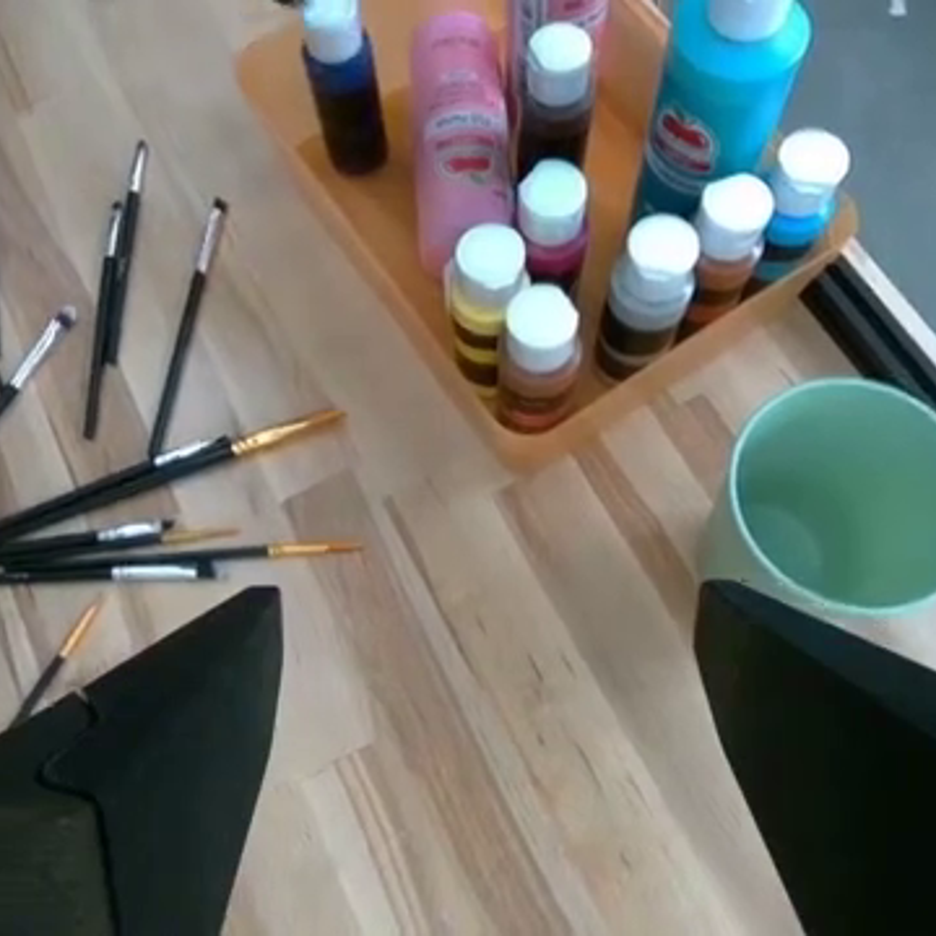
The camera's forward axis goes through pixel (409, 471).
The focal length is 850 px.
1. What is the position of the pink bottle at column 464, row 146 relative to the gripper's fingertip point, as x, y, z in mm with camera axes x forward, y left, z up?
[295, -8, 172]
2. To reach the paintbrush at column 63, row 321, what x, y, z offset in mm should be added to the fingertip position? Axes are the camera's: x forward, y left, z up.
[335, 202, 96]
